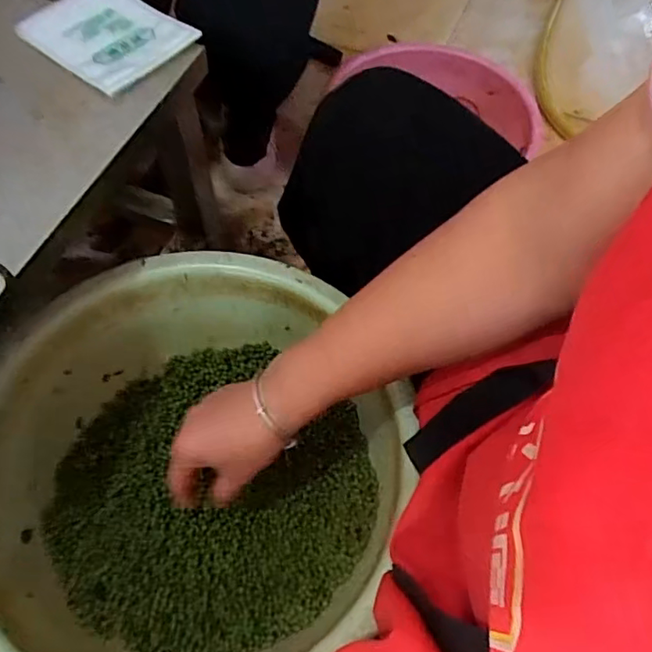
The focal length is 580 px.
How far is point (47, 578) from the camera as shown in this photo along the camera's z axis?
517 millimetres

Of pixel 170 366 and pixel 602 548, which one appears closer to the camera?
pixel 602 548

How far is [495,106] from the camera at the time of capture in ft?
3.416

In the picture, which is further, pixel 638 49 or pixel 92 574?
pixel 638 49

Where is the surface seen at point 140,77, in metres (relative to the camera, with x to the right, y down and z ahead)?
(-0.165, -0.221, 0.517)

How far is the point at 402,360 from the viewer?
0.386 metres

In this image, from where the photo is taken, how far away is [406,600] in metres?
0.353

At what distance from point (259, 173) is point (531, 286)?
2.524ft

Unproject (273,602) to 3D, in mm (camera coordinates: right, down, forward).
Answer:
(-45, 238, 506)

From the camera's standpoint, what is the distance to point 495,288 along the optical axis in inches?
13.65

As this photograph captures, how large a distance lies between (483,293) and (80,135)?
1.187 feet

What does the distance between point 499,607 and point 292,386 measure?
21.0 centimetres

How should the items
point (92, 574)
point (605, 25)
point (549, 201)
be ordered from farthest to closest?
point (605, 25) → point (92, 574) → point (549, 201)

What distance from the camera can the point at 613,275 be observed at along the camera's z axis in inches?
8.32

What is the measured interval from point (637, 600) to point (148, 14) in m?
0.598

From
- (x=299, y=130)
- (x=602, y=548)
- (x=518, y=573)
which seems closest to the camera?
(x=602, y=548)

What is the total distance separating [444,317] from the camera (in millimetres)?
362

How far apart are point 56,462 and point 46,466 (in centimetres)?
1.5

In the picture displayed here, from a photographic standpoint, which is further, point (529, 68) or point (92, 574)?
point (529, 68)

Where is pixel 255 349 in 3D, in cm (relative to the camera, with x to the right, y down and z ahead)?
(-7.6, 2.6, 63.1)

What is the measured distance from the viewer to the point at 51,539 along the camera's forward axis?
0.539m

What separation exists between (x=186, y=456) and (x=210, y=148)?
803 millimetres

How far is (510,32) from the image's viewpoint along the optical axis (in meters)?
1.273
